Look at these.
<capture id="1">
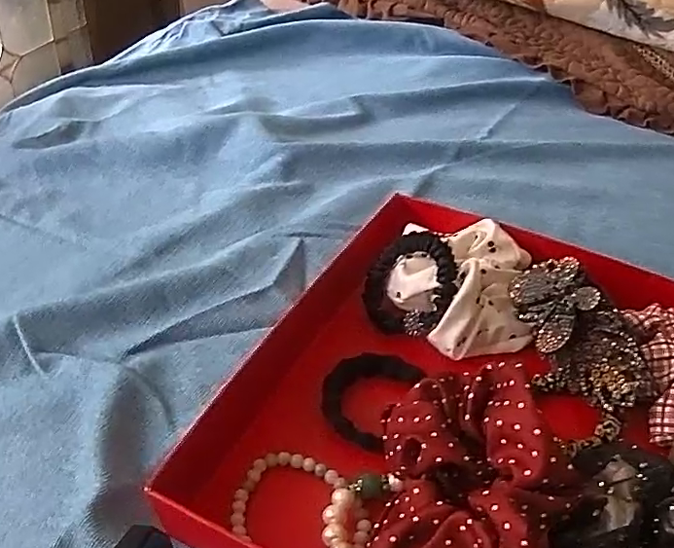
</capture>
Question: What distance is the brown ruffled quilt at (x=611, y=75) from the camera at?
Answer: 22.4 inches.

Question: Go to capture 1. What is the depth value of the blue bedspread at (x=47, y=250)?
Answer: That's 15.7 inches.

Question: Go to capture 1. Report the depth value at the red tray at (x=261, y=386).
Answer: Its depth is about 10.7 inches.

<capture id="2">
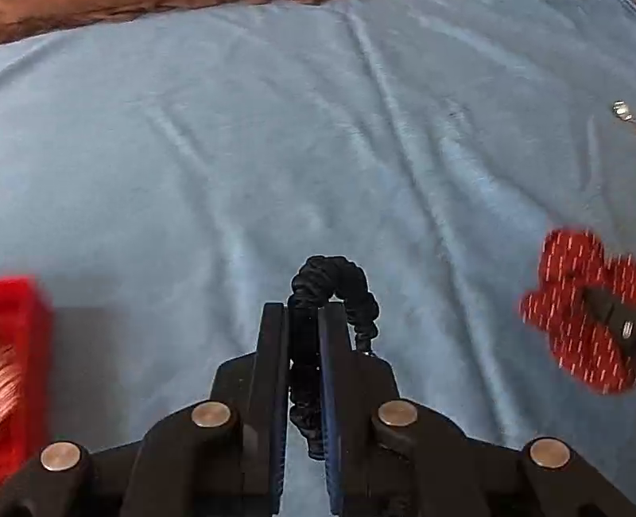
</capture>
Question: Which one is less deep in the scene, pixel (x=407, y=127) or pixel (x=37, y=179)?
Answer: Pixel (x=37, y=179) is closer to the camera.

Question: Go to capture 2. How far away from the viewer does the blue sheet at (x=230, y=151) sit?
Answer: The blue sheet at (x=230, y=151) sits about 13.4 inches away.

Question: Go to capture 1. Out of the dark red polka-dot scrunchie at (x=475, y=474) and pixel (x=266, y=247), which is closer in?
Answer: That's the dark red polka-dot scrunchie at (x=475, y=474).

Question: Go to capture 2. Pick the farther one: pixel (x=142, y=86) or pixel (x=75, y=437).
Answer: Pixel (x=142, y=86) lies farther out.

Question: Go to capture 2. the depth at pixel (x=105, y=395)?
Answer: About 9.6 inches.

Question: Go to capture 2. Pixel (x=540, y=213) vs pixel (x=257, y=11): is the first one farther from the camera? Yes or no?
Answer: no

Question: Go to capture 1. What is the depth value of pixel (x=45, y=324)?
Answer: 12.5 inches.

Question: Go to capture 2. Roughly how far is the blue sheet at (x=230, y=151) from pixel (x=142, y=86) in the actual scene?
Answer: Straight line: 4.4 inches.

